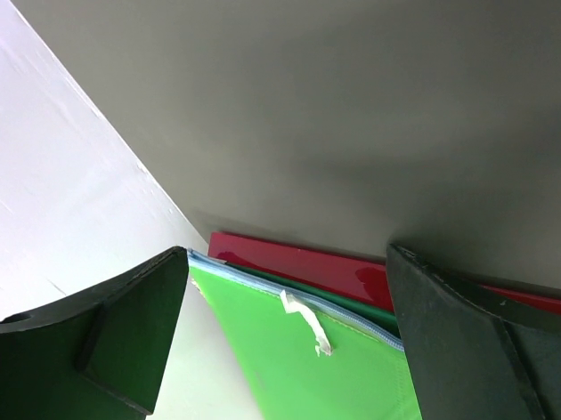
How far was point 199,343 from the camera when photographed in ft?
1.023

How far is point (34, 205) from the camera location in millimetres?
224

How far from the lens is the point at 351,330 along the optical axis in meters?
0.154

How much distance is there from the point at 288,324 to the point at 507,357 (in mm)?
139

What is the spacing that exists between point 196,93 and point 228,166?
42 mm

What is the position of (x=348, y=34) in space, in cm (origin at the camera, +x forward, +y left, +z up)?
(9.1, -1.8, 4.7)

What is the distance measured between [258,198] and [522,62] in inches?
5.24

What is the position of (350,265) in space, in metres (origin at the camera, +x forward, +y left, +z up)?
(0.162, -0.033, -0.026)

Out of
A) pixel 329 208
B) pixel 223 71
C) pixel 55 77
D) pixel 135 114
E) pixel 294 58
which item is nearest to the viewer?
pixel 294 58

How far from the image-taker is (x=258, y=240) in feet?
0.742

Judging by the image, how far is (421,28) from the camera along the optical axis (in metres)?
0.080

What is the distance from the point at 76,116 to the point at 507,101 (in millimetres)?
249

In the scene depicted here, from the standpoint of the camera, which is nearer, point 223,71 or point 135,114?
point 223,71

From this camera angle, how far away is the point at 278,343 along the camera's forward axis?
0.226m

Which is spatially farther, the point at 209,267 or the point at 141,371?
the point at 209,267

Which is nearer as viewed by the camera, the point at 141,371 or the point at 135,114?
the point at 141,371

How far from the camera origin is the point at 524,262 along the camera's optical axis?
4.29 inches

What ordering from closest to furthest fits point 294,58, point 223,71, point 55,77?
point 294,58, point 223,71, point 55,77

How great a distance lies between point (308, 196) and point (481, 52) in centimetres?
9.2

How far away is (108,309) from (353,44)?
0.093 m

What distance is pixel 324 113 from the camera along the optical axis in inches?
4.58

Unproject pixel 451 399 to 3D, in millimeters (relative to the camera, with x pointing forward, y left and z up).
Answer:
(90, -45, -50)

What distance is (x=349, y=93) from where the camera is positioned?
0.343ft
